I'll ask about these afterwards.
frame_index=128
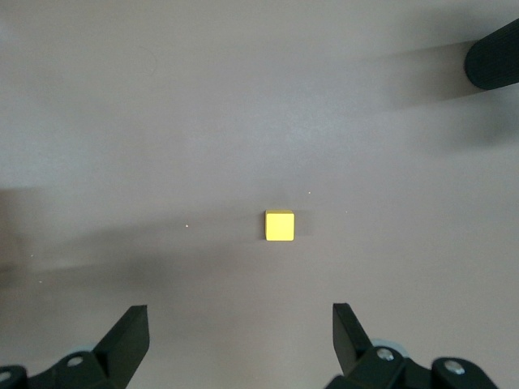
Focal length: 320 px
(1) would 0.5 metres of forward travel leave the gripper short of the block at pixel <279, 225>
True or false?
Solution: false
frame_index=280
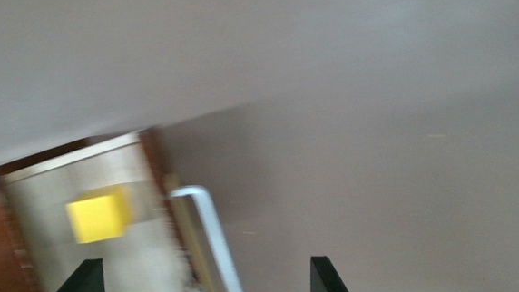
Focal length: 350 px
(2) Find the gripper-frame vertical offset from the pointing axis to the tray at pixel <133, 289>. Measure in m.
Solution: down by 0.166
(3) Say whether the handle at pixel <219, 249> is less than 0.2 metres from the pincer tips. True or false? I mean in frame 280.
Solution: false
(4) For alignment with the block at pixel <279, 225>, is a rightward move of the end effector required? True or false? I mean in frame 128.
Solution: true
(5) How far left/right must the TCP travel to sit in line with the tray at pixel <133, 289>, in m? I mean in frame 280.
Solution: left by 0.111
